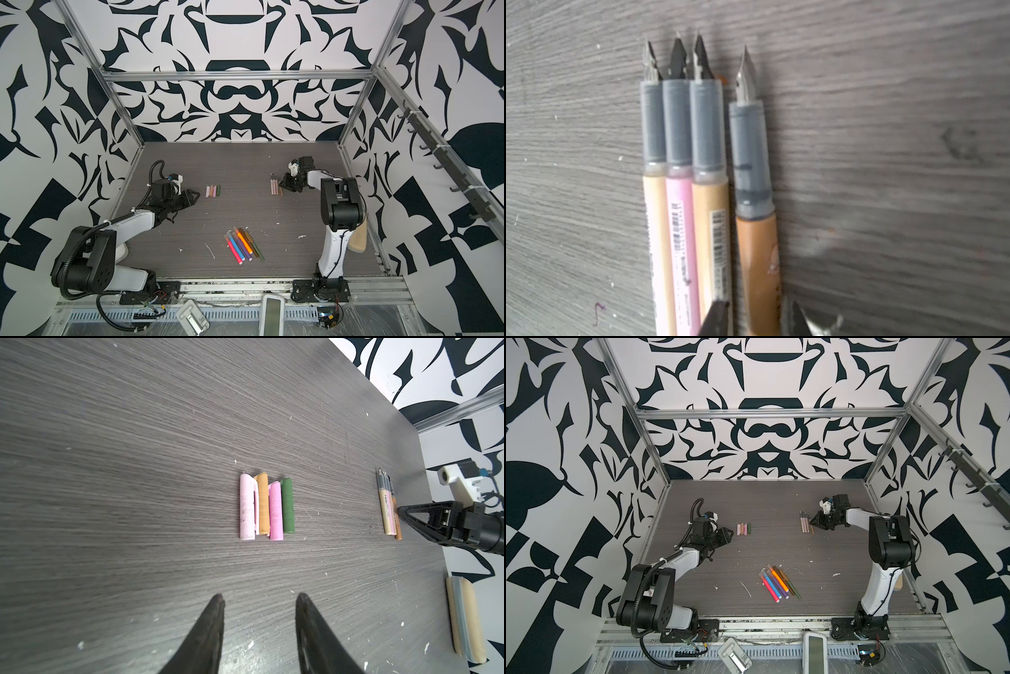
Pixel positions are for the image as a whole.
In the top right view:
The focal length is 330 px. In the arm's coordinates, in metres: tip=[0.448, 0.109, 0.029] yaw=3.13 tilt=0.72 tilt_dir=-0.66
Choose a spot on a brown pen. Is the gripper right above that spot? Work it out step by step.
Brown pen: at (759, 253)
Going straight down, the gripper lands at: (763, 308)
Error right in the image ~ -0.001 m
Error up in the image ~ 0.016 m
Image right, in the arm's axes = (cos(yaw), sin(yaw)) = (cos(3.13), sin(3.13)) = (-1.000, 0.012)
Image up, in the arm's axes = (-sin(yaw), cos(yaw)) = (-0.012, -1.000)
Move = error right * image right + error up * image up = -0.001 * (-1.000, 0.012) + 0.016 * (-0.012, -1.000) = (0.001, -0.016) m
Target = tip + move = (0.448, 0.109) + (0.001, -0.016) = (0.449, 0.093) m
Distance to move = sqrt(0.001**2 + (-0.016)**2) = 0.016 m
Lined up (within 0.02 m)? 0.016 < 0.02, so yes
